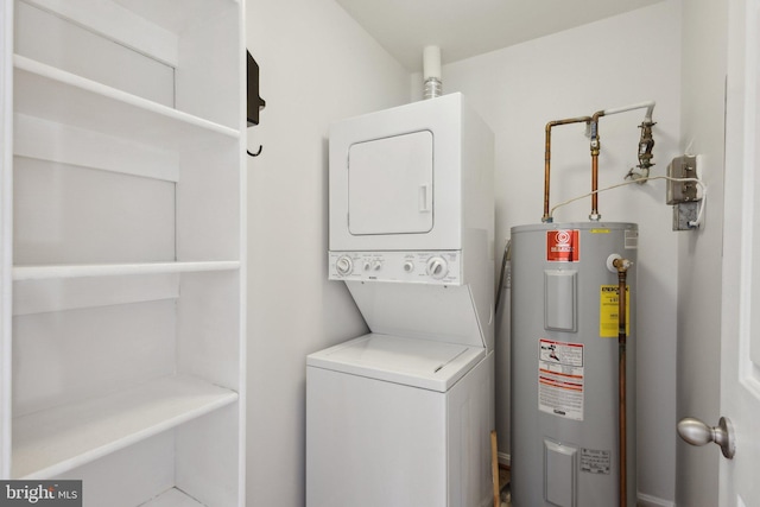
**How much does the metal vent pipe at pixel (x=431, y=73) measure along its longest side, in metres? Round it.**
0.3

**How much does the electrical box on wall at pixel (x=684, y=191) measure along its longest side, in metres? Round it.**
0.3

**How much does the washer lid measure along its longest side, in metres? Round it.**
0.7

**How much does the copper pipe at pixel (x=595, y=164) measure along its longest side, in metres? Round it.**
0.5

